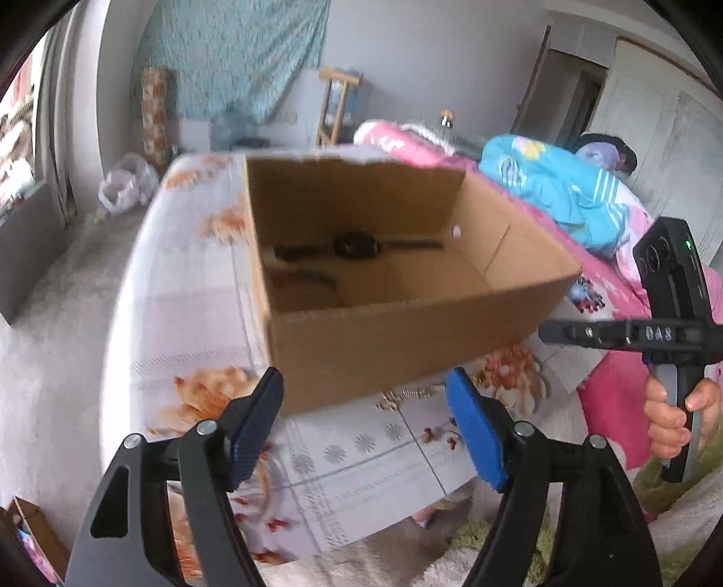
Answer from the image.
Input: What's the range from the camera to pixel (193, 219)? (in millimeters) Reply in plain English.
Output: The camera is separated from pixel (193, 219) by 336 millimeters.
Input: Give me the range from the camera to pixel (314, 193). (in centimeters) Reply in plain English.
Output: Looking through the camera, pixel (314, 193) is about 29.5 centimeters away.
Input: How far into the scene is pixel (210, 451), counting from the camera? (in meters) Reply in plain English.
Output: Pixel (210, 451) appears at a camera distance of 0.071 meters.
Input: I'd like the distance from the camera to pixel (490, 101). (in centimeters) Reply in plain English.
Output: In this image, the depth of pixel (490, 101) is roughly 187.0 centimeters.
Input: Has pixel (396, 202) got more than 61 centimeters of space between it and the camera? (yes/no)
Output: no
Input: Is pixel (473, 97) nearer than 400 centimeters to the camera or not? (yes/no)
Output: yes
